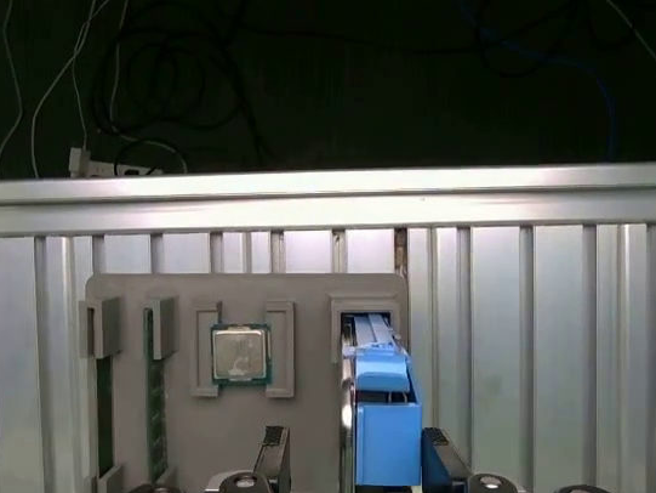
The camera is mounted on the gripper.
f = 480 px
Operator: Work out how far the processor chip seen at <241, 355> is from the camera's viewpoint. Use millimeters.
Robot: ~293mm
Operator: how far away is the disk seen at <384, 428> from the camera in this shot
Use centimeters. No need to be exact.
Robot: ~15cm
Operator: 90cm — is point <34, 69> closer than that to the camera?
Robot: no
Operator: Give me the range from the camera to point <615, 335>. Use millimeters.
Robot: ~306mm
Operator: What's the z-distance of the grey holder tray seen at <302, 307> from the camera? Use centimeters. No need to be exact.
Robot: ~30cm
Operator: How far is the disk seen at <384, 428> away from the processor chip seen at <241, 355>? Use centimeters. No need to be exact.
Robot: ~16cm
